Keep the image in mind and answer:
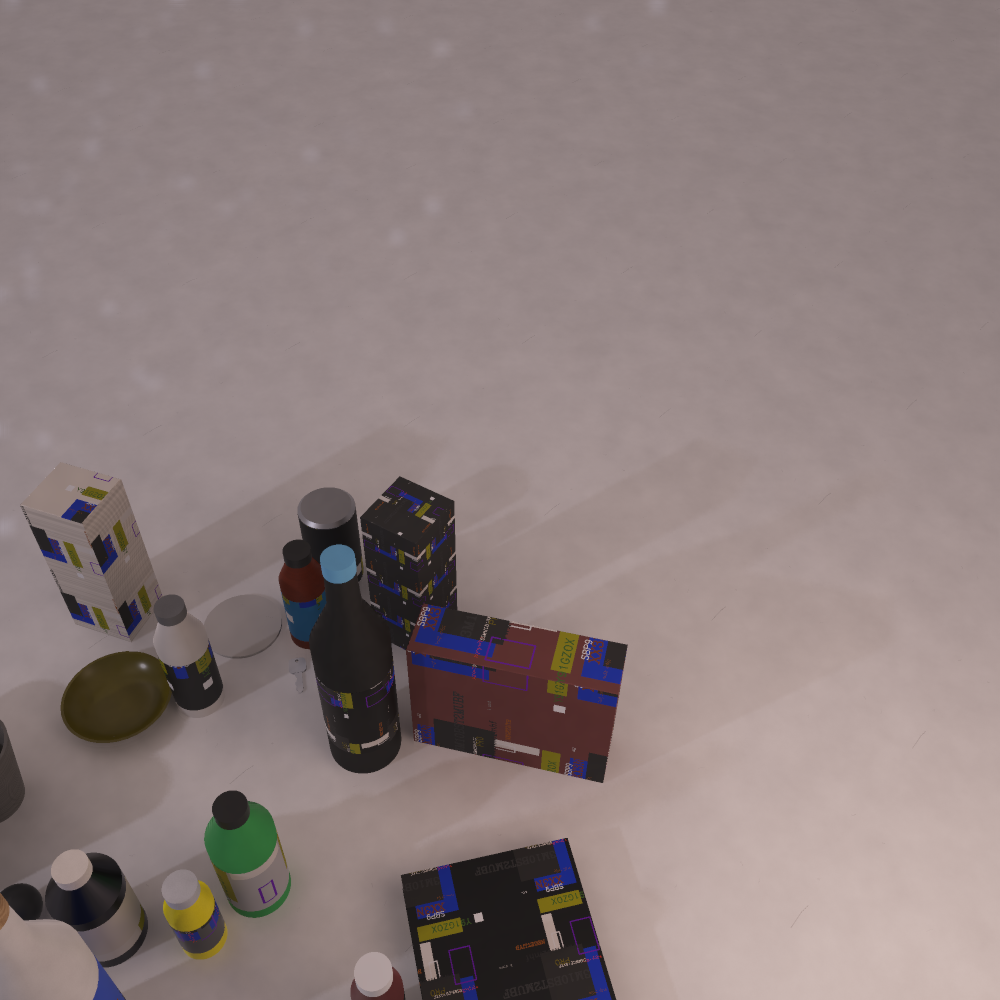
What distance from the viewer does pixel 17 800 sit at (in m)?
1.04

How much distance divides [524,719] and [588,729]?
6.4 cm

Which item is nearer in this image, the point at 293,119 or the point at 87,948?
the point at 87,948

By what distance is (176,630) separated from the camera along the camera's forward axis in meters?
1.03

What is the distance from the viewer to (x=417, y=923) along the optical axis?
0.94m

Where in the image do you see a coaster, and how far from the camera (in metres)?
[243, 626], 1.203 metres

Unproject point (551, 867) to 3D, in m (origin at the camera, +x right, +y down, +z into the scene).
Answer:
(0.049, 0.348, 0.978)

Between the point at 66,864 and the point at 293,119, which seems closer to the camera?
the point at 66,864

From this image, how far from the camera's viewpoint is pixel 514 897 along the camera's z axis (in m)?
0.96

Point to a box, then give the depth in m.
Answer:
[514, 691], 0.992 m

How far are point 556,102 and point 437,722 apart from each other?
1.53 metres

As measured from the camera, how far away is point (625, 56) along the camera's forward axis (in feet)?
7.62

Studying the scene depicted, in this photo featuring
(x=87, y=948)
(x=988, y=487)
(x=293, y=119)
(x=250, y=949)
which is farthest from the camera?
(x=293, y=119)

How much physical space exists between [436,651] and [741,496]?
0.56 metres

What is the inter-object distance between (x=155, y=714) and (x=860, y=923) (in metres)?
0.74

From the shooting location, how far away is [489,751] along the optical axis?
1.08 metres

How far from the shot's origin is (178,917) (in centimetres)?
88.6

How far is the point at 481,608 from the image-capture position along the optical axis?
123.1 centimetres

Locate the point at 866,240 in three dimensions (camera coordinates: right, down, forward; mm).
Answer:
(640, -453, 1804)
